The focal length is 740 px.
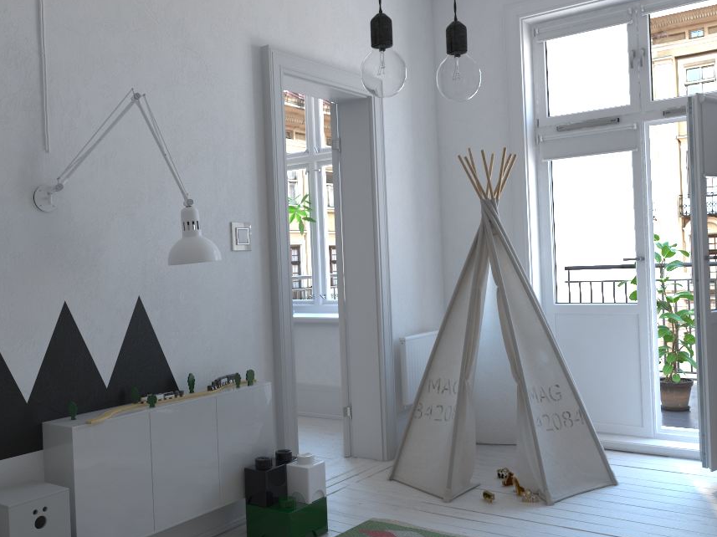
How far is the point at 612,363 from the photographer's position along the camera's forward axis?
4.36m

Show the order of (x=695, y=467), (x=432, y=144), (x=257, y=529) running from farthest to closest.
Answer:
(x=432, y=144) → (x=695, y=467) → (x=257, y=529)

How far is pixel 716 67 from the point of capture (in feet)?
13.1

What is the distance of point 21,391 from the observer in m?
2.50

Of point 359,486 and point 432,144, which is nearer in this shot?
point 359,486

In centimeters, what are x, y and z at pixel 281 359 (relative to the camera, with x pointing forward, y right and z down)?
(349, -36, 43)

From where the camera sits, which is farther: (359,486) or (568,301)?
(568,301)

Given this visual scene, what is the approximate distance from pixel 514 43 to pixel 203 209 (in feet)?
7.71

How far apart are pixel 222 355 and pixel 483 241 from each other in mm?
1511

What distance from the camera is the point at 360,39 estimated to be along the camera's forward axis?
4.17 meters

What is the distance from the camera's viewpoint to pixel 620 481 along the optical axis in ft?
12.0

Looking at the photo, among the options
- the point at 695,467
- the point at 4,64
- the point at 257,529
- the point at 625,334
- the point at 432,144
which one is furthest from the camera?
the point at 432,144

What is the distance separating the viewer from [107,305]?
9.13 feet

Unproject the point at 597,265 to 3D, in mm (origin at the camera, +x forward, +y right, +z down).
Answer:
(4405, 1421, -18)

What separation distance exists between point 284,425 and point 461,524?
3.03 feet

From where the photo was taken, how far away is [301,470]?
10.0ft

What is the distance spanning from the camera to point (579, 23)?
4.39 metres

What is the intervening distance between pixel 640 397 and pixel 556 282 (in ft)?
2.70

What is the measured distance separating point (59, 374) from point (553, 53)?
3.39 meters

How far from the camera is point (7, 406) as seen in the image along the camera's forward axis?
246cm

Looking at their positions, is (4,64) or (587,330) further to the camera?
(587,330)

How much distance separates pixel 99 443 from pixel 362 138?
2.32 meters

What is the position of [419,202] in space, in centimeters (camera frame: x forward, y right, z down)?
(465, 38, -42)
